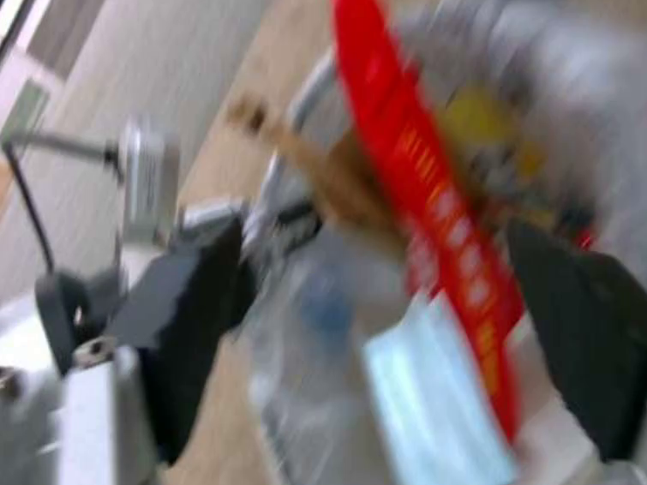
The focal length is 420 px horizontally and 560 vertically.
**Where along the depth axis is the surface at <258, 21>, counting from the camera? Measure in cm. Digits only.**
127.2

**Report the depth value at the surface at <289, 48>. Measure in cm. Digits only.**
109.5

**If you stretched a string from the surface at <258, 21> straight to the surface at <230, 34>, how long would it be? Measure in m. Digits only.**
0.153

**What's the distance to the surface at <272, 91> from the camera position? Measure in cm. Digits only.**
108.4

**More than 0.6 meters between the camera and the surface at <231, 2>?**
yes

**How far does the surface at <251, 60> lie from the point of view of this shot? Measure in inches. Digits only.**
48.0

